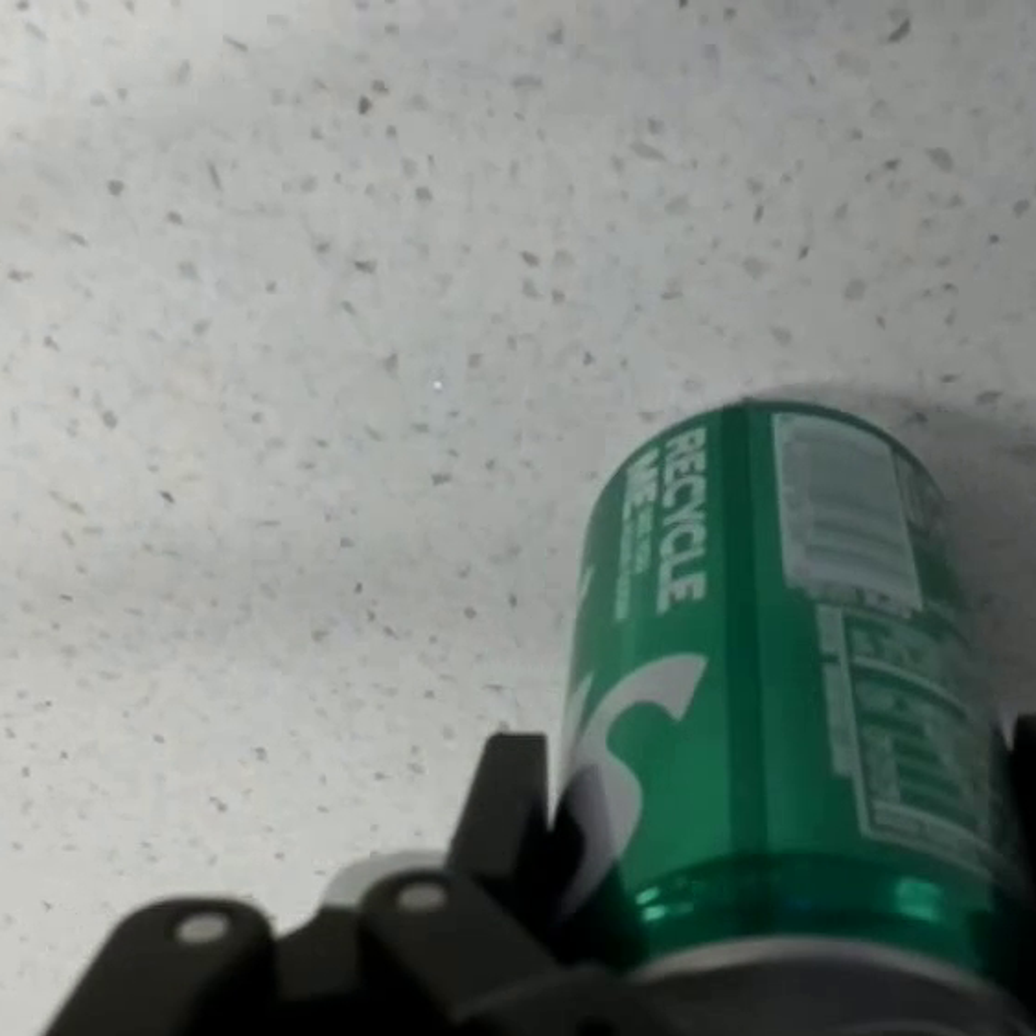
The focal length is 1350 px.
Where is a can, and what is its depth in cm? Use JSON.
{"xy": [799, 889], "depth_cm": 13.0}
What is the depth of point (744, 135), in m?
0.181
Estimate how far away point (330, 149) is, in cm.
19.4
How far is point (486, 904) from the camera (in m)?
0.121
